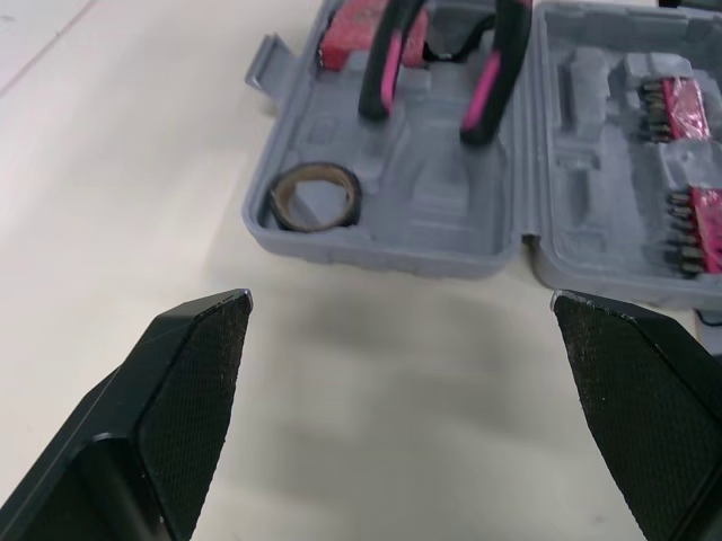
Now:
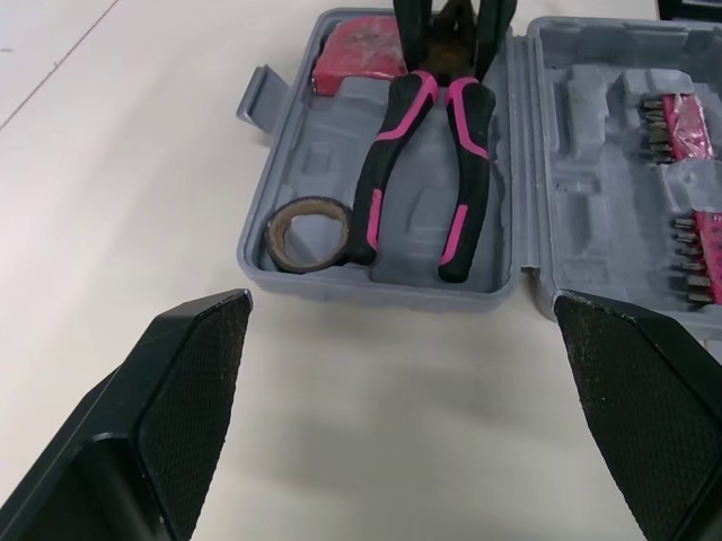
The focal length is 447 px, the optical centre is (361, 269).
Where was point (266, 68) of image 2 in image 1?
[275, 36]
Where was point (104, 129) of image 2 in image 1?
[109, 94]
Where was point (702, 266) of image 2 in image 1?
[696, 239]
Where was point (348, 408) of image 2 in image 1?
[348, 364]
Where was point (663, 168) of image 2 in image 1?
[661, 146]
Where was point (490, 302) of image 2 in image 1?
[490, 265]
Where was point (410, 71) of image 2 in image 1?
moved
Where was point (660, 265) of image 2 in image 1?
[656, 239]
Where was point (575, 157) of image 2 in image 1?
[576, 134]
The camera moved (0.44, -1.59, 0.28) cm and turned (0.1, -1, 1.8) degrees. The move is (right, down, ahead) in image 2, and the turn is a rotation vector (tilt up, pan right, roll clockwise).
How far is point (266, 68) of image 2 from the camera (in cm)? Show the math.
Match in image 1: (275, 36)
Lens distortion: small
Without the rotation = (275, 36) rotated by (-0.1, 1, -1.8) degrees = (276, 40)
Shift in y = 40 - 68 = -28 px
Pixels from centre = 40 - 269 = -229 px
Depth = (focal length * move down - pixels from centre * move ahead) / shift = (447 * (-1.59) - (-229) * 0.28) / (-28) = (-710.73 - (-64.12)) / (-28) = -646.61 / (-28) = 23.1 cm
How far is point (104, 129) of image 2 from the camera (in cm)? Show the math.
Match in image 1: (109, 94)
Lens distortion: small
Without the rotation = (109, 94) rotated by (-0.1, 1, -1.8) degrees = (114, 104)
Shift in y = 104 - 129 = -25 px
Pixels from centre = 104 - 269 = -165 px
Depth = (focal length * move down - pixels from centre * move ahead) / shift = (447 * (-1.59) - (-165) * 0.28) / (-25) = (-710.73 - (-46.2)) / (-25) = -664.53 / (-25) = 26.6 cm
